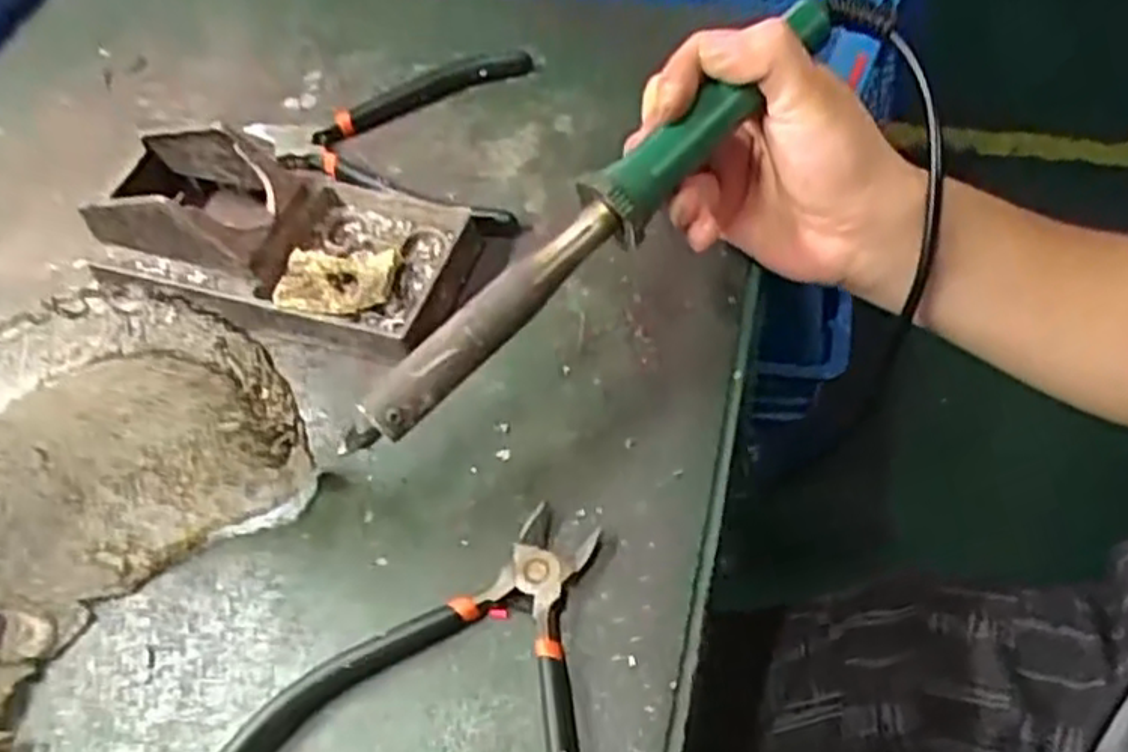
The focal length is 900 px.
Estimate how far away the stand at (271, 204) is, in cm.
40.4
